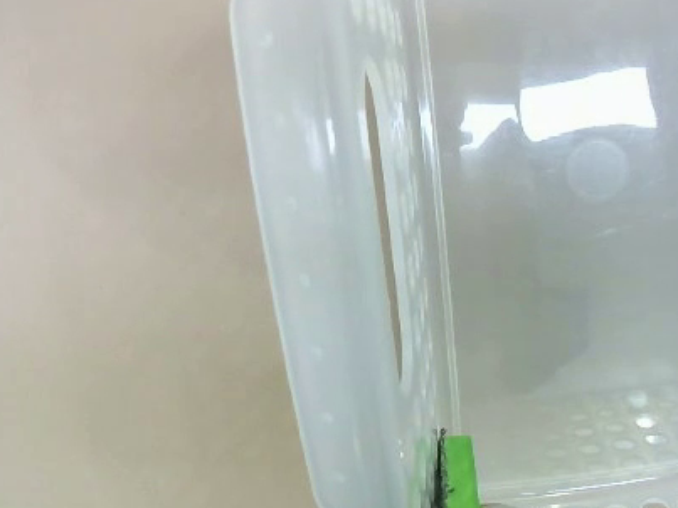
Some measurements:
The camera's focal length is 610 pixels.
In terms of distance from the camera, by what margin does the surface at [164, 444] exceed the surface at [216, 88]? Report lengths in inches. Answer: My estimate is 1.9 in.
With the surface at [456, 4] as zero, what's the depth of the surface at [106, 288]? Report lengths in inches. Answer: I'd say 1.8 in.
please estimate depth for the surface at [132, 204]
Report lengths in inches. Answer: Looks like 7.6 in.
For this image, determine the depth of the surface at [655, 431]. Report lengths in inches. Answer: It's roughly 7.4 in from the lens.
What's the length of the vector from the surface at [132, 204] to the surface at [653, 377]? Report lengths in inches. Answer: Estimated: 7.2 in.
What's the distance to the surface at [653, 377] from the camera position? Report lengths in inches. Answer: Around 7.2 in.
